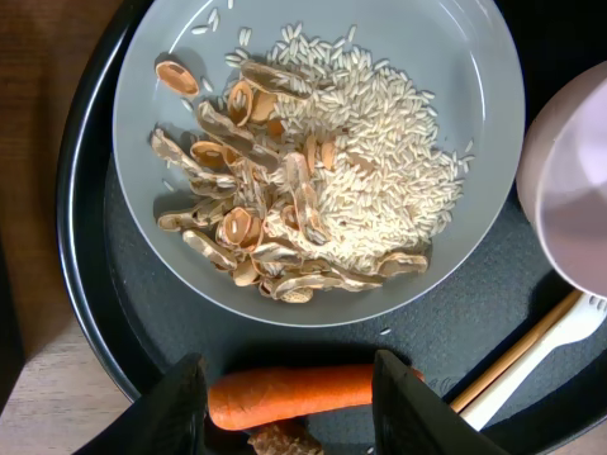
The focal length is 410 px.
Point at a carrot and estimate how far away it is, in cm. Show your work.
Location: (259, 397)
Edges: (287, 369), (296, 416)
Size in pixels = sqrt((296 - 287)**2 + (416 - 369)**2) = 48 px
Physical size ~ 2.8 cm
Distance = focal length * physical size / size in pixels = 410 * 2.8 / 48 = 23.9 cm
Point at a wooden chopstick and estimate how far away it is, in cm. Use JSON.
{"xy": [551, 317], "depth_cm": 24.9}
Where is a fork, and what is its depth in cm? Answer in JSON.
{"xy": [586, 316], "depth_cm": 23.6}
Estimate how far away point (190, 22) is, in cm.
17.4
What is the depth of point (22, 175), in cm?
20.7
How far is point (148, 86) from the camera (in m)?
0.18
